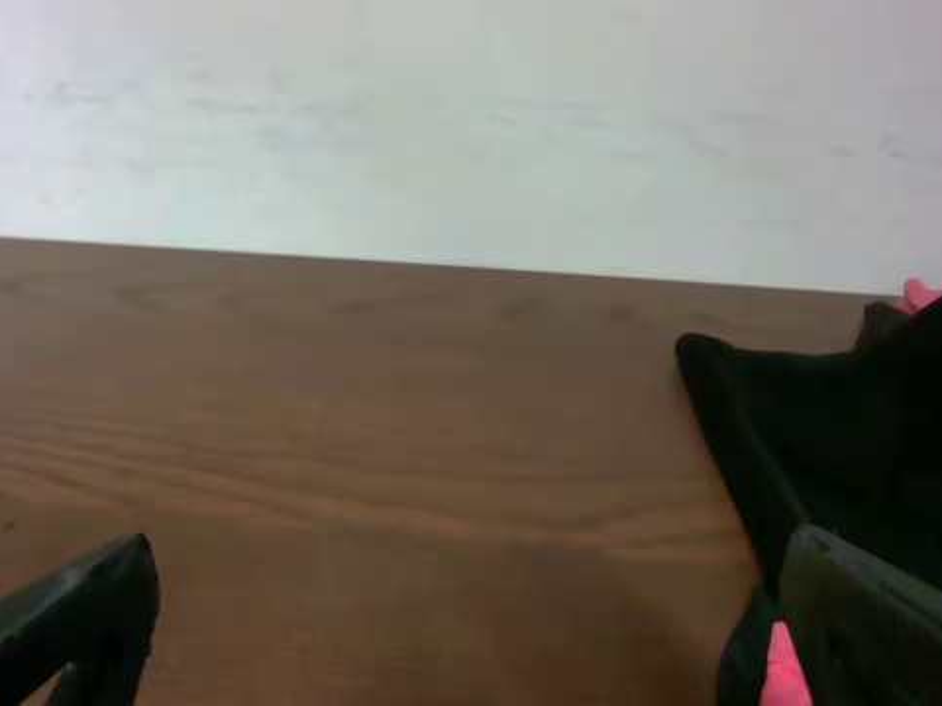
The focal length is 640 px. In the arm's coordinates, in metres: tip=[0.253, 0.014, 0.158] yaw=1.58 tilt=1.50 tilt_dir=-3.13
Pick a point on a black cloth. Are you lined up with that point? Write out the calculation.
Black cloth: pixel (911, 442)
Going straight down, the gripper lands: below the image
Offset right in the image ≈ 0.265 m
Offset up in the image ≈ 0.240 m
Image right, in the arm's axes = (cos(yaw), sin(yaw)) = (cos(1.58), sin(1.58)) = (-0.009, 1.000)
Image up, in the arm's axes = (-sin(yaw), cos(yaw)) = (-1.000, -0.009)
Move = offset right × image right + offset up × image up = 0.265 × (-0.009, 1.000) + 0.240 × (-1.000, -0.009) = (-0.242, 0.263) m
New position = tip + move = (0.253, 0.014) + (-0.242, 0.263) = (0.011, 0.277) m
Distance to move = √((-0.242)² + 0.263²) = 0.357 m
Lined up (within 0.02 m)? 0.357 ≥ 0.02, so no
